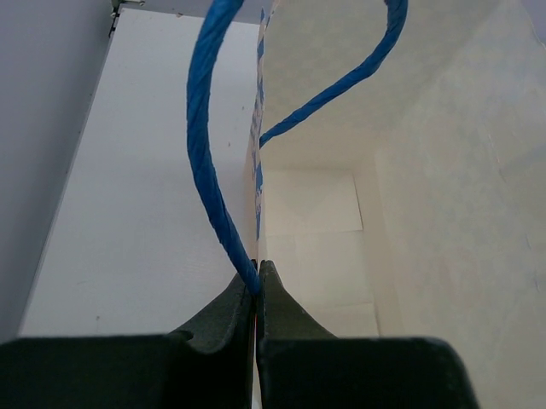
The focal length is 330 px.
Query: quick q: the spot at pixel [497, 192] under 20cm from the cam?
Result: no
